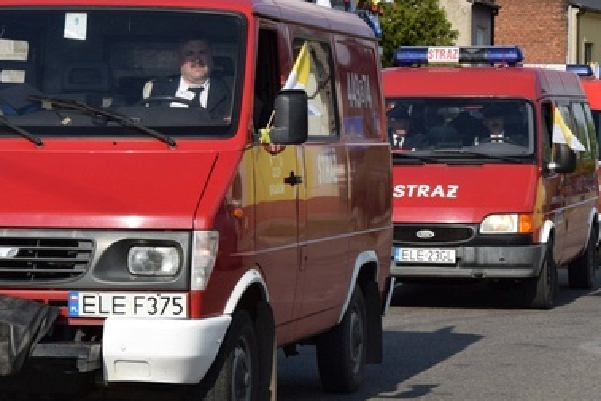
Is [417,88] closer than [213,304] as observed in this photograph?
No

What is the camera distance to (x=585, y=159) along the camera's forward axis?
756 inches

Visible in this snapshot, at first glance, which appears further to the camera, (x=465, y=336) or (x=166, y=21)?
(x=465, y=336)

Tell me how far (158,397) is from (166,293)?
1.78ft

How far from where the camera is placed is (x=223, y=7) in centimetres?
906

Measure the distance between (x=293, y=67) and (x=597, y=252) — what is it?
12074 mm

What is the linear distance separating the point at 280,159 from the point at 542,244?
25.4ft

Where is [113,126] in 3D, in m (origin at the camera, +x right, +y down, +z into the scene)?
(-0.88, -0.35, 8.64)

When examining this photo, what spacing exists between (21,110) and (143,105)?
591 mm

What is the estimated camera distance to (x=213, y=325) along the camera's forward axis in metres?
8.03

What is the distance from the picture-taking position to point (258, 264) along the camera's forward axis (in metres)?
8.70

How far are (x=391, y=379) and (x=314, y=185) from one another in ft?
7.88

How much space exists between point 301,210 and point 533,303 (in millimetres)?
7594

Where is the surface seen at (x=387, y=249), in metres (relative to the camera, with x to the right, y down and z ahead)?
(0.55, 0.31, 11.63)

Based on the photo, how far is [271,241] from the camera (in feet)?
29.3

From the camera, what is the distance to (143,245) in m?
7.95

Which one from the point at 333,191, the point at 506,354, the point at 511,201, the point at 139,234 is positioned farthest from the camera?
the point at 511,201

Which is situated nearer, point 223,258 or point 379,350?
point 223,258

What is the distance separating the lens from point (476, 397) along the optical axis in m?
10.8

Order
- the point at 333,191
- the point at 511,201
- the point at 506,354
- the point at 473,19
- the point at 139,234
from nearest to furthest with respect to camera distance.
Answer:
the point at 139,234, the point at 333,191, the point at 506,354, the point at 511,201, the point at 473,19

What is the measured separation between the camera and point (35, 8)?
9.14m

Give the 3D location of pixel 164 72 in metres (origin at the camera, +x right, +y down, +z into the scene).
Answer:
(-0.66, -0.62, 8.85)

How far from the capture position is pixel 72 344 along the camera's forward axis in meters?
7.85
